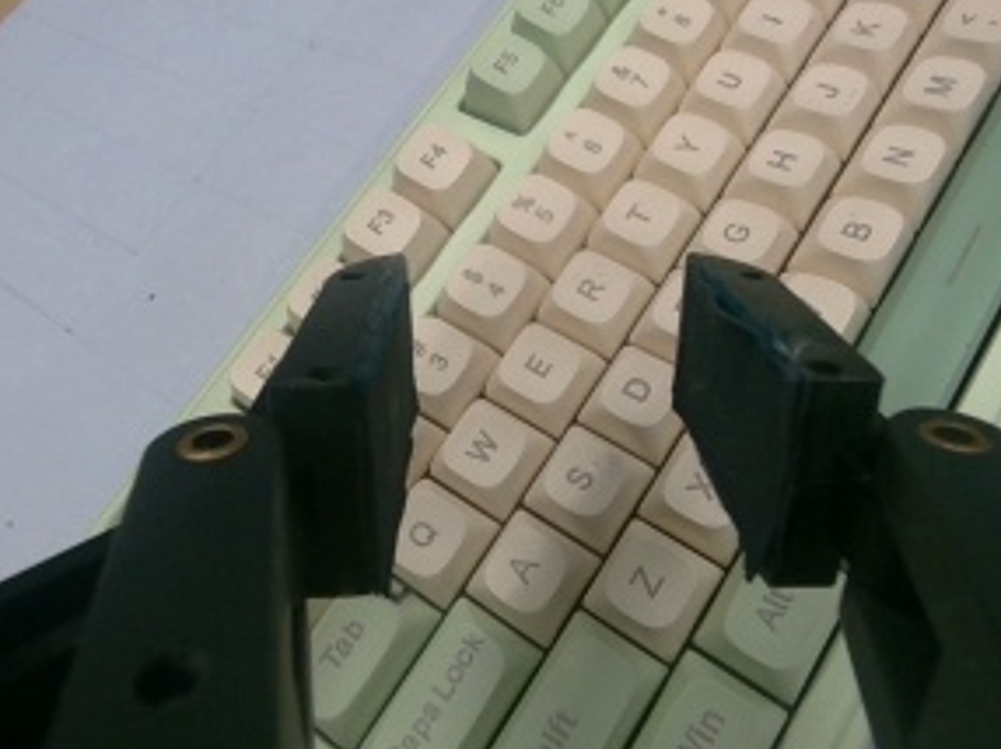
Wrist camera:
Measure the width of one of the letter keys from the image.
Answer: 0.017 meters
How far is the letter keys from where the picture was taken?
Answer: 0.144 meters
